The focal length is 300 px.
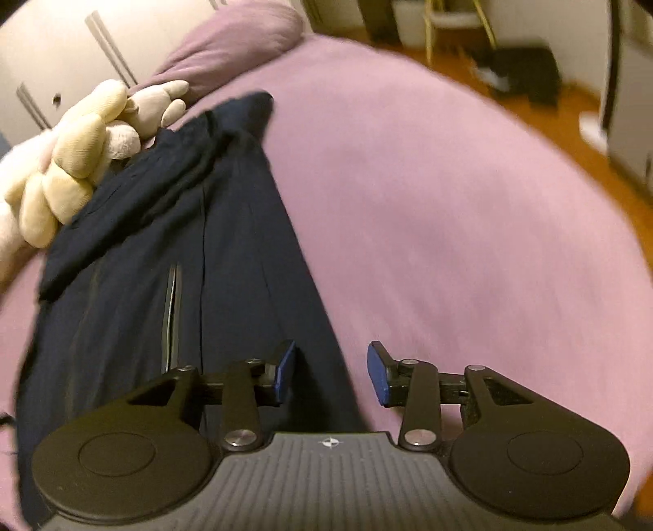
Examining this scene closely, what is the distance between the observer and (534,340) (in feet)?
0.439

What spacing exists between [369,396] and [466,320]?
6.6cm

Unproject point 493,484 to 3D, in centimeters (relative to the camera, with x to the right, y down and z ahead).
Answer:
(2.9, 3.6, 3.9)

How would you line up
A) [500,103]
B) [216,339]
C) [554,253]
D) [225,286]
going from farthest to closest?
[500,103], [225,286], [216,339], [554,253]

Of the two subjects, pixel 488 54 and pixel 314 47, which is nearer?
pixel 314 47

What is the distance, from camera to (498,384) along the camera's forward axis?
0.248 ft

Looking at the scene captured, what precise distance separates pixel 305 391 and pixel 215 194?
238 mm

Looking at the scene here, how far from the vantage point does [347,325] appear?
17.5 cm

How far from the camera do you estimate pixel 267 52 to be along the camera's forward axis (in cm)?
65.0

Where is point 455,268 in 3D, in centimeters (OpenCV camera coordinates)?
(7.5, -0.6, 17.3)

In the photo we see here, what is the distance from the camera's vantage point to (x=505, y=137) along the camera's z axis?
0.228m

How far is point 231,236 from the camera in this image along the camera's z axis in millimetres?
251

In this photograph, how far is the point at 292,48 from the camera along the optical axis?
0.700 m

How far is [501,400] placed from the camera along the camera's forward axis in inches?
2.82

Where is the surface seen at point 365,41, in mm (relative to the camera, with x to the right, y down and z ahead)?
(328, -2203, 2204)

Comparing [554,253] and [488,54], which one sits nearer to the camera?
[554,253]

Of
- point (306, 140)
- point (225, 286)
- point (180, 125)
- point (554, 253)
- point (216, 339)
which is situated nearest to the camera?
point (554, 253)

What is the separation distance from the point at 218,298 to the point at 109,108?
0.692m

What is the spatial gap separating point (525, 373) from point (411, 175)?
0.171 m

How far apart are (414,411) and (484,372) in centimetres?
3.2

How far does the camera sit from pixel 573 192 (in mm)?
172

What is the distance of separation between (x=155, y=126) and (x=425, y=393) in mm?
870

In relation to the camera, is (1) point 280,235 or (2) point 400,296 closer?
(2) point 400,296
